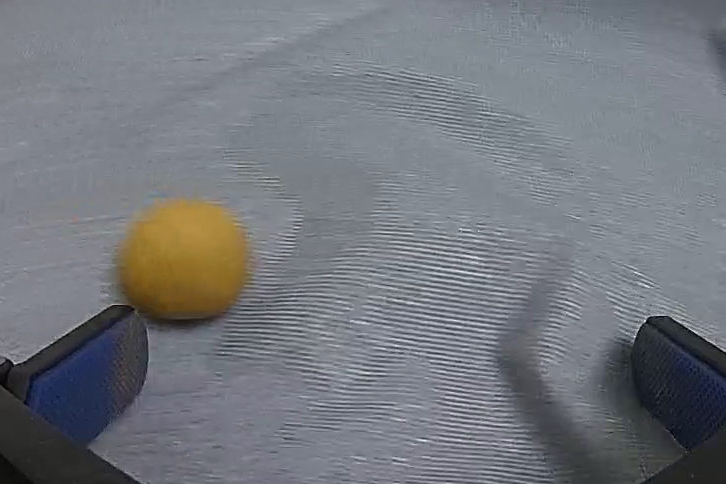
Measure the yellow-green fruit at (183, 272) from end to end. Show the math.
Real span ≈ 2.5 cm
Endpoints: (183, 200), (183, 319)
Apparent span = 319 − 200 = 119 px
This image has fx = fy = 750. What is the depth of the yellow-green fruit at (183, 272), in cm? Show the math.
Distance from the camera = focal length × real span / apparent span = 750 × 2.5 / 119 = 15.8 cm
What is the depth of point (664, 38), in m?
0.227
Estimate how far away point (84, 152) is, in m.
0.187
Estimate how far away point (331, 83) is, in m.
0.210
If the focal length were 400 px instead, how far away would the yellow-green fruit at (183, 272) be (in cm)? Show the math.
Distance from the camera = focal length × real span / apparent span = 400 × 2.5 / 119 = 8.4 cm
